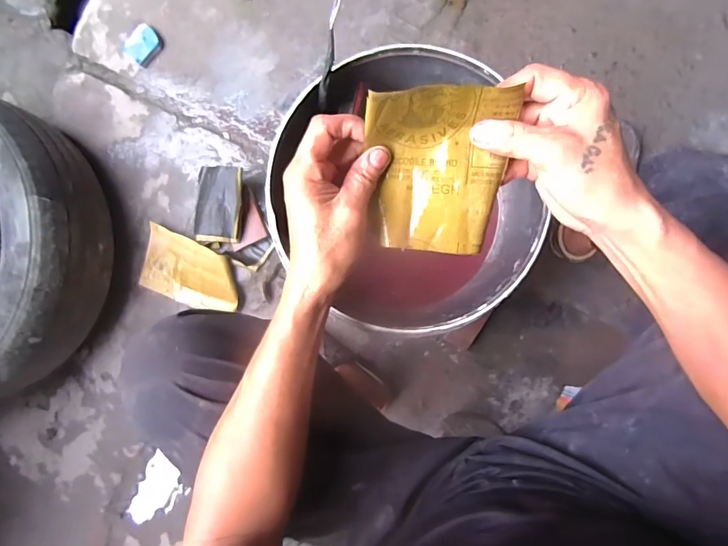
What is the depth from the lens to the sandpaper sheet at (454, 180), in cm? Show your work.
Opposite edges: (448, 84), (448, 254)
Real size parallel to the image plane ≈ 13.1 cm
Size in the image = 254 − 84 = 170 px
Focal length ≈ 400 px
Distance = focal length × real size / size in the image = 400 × 13.1 / 170 = 30.8 cm
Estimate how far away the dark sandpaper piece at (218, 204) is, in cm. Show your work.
Opposite edges: (221, 165), (215, 242)
Real size parallel to the image plane ≈ 14.8 cm
Size in the image = √((221 − 215)² + (242 − 165)²) = 77 px
Distance = focal length × real size / size in the image = 400 × 14.8 / 77 = 76.9 cm
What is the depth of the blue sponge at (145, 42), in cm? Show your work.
Opposite edges: (156, 30), (132, 59)
Real size parallel to the image plane ≈ 7.8 cm
Size in the image = √((156 − 132)² + (59 − 30)²) = 38 px
Distance = focal length × real size / size in the image = 400 × 7.8 / 38 = 82.1 cm
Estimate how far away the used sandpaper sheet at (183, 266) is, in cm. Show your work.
Opposite edges: (145, 254), (238, 295)
Real size parallel to the image plane ≈ 20.3 cm
Size in the image = √((238 − 145)² + (295 − 254)²) = 102 px
Distance = focal length × real size / size in the image = 400 × 20.3 / 102 = 79.6 cm
